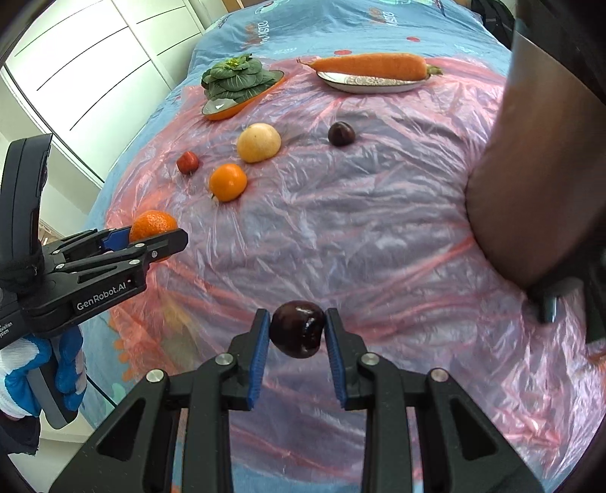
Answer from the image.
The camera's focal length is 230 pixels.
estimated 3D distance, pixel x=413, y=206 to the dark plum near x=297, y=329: 13.4 cm
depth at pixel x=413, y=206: 16.7 cm
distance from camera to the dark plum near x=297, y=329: 10.4 cm
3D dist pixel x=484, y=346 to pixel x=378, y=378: 10.3 cm
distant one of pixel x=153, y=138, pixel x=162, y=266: pixel x=153, y=138
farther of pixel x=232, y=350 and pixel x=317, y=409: pixel x=317, y=409
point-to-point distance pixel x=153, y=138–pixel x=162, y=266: 36.6 cm
